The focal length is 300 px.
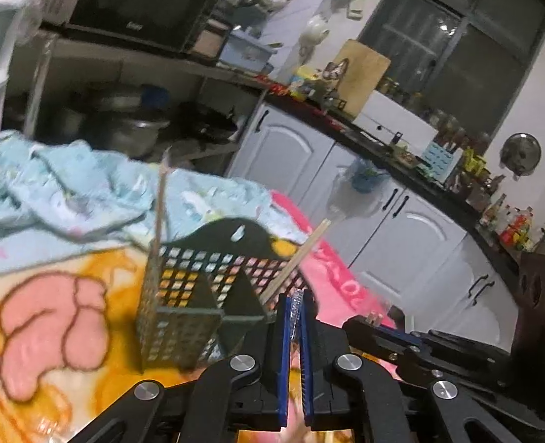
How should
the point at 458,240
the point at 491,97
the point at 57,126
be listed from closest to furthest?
the point at 57,126 < the point at 458,240 < the point at 491,97

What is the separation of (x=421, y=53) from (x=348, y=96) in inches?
26.62

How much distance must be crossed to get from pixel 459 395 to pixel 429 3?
2.473 metres

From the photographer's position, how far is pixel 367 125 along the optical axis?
6.095 ft

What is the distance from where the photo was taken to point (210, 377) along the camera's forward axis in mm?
68

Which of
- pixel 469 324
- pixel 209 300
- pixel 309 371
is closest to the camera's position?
pixel 309 371

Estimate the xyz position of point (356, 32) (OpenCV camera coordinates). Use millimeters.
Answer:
(536, -1259, 1682)

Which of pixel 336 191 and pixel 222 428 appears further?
pixel 336 191

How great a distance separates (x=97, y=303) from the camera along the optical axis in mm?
306

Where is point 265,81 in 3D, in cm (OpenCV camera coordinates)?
(-4.2, -69.3, 140.3)

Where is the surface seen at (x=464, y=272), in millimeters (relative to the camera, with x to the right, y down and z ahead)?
(863, 224, 1162)

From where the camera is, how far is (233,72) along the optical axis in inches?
44.33

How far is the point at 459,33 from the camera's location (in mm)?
1538

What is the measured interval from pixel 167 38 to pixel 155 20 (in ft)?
0.255

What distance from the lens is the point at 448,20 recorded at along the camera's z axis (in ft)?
5.105

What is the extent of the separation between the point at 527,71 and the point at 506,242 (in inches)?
49.25

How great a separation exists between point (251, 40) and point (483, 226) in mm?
1600

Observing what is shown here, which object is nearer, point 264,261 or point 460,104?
point 264,261

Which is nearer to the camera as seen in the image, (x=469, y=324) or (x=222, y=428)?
(x=222, y=428)

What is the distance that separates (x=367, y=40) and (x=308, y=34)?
19.60 inches

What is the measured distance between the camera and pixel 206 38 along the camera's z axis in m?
0.853

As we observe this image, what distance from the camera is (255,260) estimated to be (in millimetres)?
338

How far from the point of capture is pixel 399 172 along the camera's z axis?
53.44 inches
